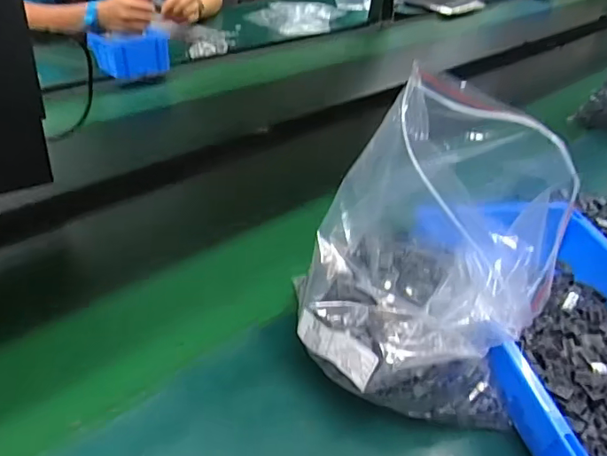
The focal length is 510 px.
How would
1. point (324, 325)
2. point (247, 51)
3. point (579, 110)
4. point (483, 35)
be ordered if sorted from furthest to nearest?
point (483, 35)
point (247, 51)
point (579, 110)
point (324, 325)

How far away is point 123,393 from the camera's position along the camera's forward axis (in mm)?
425

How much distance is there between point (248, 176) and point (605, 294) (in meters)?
0.466

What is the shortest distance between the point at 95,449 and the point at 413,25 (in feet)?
4.669

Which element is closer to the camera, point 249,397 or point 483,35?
point 249,397

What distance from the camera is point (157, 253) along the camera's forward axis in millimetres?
662

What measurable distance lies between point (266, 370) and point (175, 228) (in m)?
0.291

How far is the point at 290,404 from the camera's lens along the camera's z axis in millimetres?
447

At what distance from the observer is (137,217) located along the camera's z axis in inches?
27.12

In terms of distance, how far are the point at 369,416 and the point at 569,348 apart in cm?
20.5

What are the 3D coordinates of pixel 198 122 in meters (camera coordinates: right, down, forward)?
(-0.184, -0.183, 0.884)

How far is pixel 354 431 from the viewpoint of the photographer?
0.443m

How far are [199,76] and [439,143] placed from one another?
752mm

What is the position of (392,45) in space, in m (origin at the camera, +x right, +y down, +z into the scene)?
(0.249, -0.510, 1.440)

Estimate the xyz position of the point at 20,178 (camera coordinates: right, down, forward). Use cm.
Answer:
(-33.8, -5.9, 59.6)

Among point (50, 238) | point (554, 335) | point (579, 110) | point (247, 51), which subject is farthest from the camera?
point (247, 51)

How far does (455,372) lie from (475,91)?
927mm

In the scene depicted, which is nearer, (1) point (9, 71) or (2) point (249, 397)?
(2) point (249, 397)

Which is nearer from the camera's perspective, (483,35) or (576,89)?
(576,89)

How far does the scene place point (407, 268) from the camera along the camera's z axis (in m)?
0.466

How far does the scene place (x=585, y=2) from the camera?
2132 mm

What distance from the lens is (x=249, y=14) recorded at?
1425 millimetres

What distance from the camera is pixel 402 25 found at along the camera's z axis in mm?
1486
